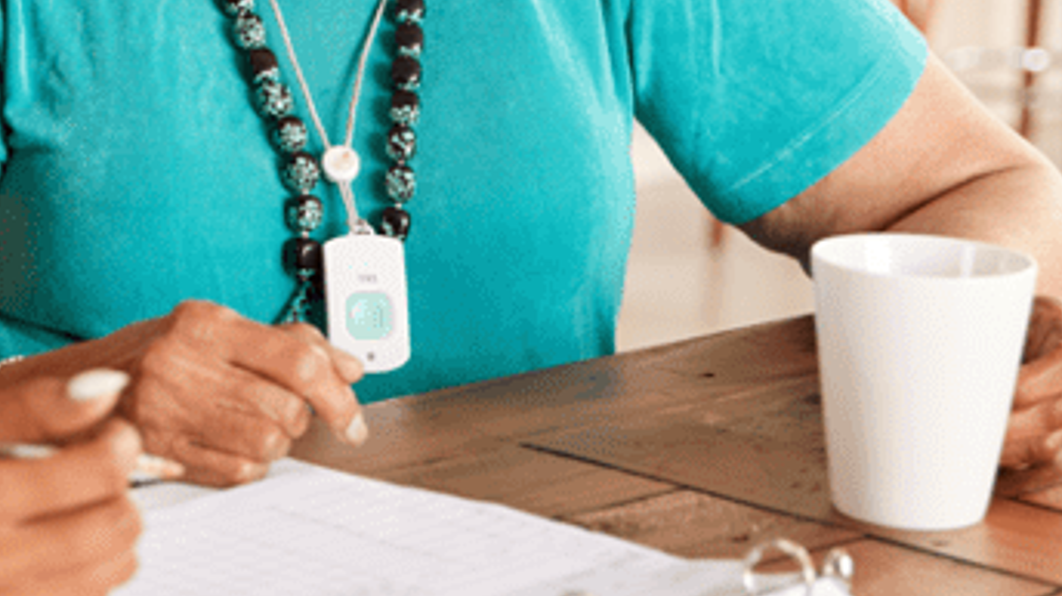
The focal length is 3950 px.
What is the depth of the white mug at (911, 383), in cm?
140.1
